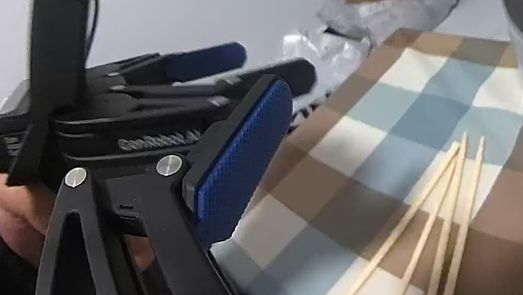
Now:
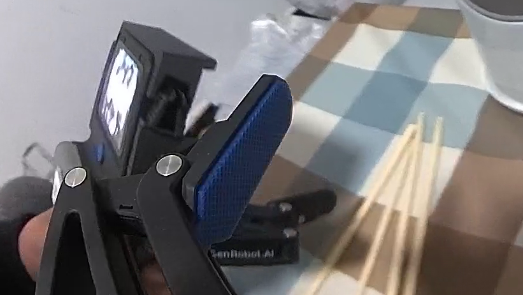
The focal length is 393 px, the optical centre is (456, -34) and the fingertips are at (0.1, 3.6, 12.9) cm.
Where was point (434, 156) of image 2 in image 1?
[476, 171]
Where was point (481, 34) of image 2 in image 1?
out of view
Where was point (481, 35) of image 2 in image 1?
out of view
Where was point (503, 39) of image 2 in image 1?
out of view
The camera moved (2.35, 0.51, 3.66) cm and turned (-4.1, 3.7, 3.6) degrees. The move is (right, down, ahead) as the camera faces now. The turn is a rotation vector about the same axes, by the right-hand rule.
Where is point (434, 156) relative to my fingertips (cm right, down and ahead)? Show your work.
Same point in image 1: (476, 171)
Lens distortion: too large to triangulate
Depth ~ 26.8 cm
Right of the camera ~ -1.6 cm
Down from the camera ~ 14.1 cm
Offset = (right, down, depth) - fingertips = (-1.6, 14.1, 26.8) - (0.1, 3.6, 12.9) = (-1.7, 10.5, 13.9) cm
Between the fingers? no
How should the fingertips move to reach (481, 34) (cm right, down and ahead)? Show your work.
Same point in image 1: out of view, so can't triangulate
Depth ~ 25.0 cm
Right of the camera = (x - centre x) * depth / focal length = (481 - 456) * 25.0 / 393 = 1.6 cm
Down from the camera = (y - centre y) * depth / focal length = (34 - (-34)) * 25.0 / 393 = 4.3 cm
Offset = (right, down, depth) - fingertips = (1.6, 4.3, 25.0) - (0.1, 3.6, 12.9) = (1.5, 0.7, 12.1) cm
Between the fingers? no
